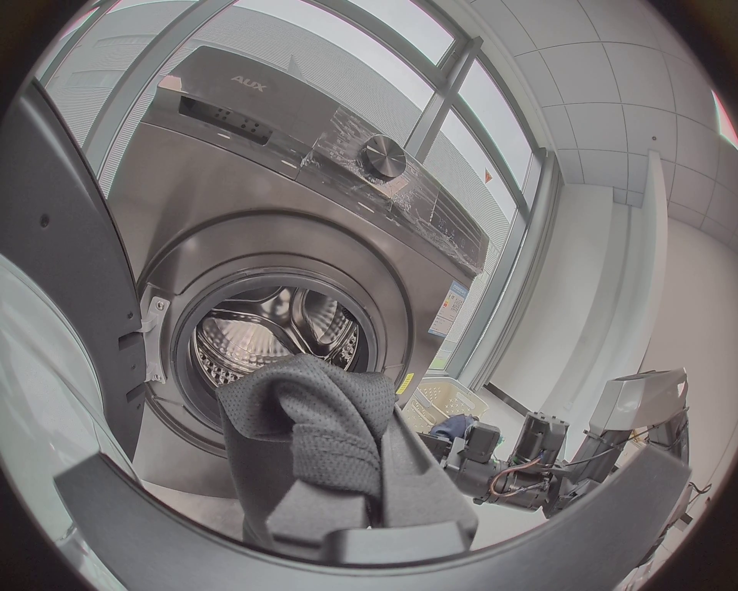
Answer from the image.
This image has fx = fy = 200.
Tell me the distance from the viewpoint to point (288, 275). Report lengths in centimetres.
About 23.3 cm.
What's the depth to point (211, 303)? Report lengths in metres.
Looks like 0.200 m.
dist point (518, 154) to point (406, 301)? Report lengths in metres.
Straight line: 2.349 m.
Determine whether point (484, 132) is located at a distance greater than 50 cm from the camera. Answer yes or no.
yes
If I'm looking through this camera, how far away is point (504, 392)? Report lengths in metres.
About 1.839 m from the camera.
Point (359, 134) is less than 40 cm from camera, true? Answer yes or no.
yes
